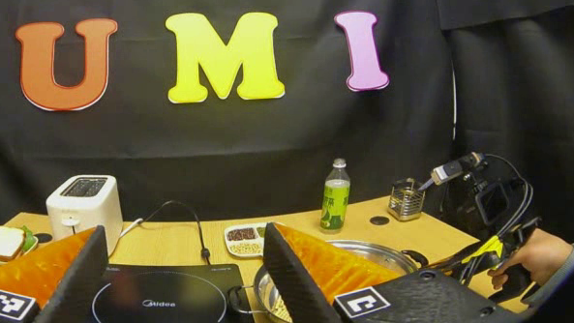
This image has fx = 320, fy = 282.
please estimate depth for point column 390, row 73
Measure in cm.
98.8

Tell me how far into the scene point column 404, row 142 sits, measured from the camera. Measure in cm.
104.7

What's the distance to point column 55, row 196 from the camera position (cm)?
47.7

